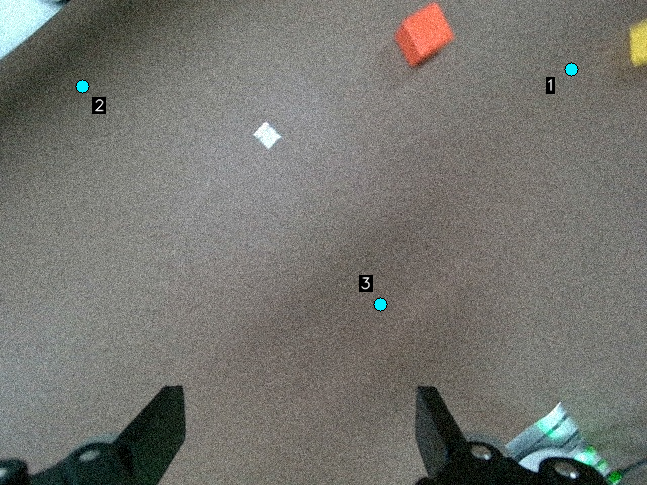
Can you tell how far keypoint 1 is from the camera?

~568mm

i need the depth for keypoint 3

~602mm

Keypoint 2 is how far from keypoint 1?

~687mm

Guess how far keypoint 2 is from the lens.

~516mm

